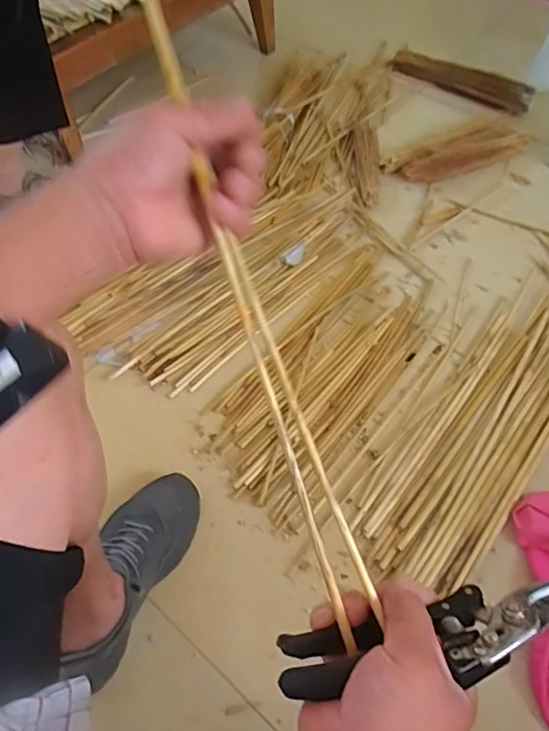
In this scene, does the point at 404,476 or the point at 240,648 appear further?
the point at 404,476

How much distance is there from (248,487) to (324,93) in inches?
38.14

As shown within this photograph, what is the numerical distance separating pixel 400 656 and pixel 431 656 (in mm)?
17

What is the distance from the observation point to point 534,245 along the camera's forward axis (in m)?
1.024

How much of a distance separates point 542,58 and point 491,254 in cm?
56.2

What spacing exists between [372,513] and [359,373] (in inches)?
9.13

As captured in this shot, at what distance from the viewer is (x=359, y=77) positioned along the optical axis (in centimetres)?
133.6

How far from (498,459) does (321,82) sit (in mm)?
976

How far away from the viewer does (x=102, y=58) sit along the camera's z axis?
1.061 m

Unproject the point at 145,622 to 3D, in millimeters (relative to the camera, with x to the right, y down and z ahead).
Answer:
(-168, 335, 702)

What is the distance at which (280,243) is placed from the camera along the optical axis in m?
1.043

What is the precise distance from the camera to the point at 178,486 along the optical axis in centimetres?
76.1

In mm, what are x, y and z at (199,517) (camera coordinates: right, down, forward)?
(-109, 219, 778)

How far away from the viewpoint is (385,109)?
1268 millimetres

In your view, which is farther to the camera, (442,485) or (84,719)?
(442,485)

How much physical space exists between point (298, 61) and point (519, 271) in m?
0.770

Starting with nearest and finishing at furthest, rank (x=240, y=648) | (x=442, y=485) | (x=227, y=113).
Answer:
1. (x=227, y=113)
2. (x=240, y=648)
3. (x=442, y=485)

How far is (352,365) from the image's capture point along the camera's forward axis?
896mm

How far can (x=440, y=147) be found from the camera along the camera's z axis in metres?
1.141

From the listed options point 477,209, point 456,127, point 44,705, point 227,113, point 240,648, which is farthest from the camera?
point 456,127

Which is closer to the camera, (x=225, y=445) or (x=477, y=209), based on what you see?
(x=225, y=445)

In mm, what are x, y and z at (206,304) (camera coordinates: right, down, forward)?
(-121, -110, 963)

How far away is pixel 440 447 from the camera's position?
0.810 m
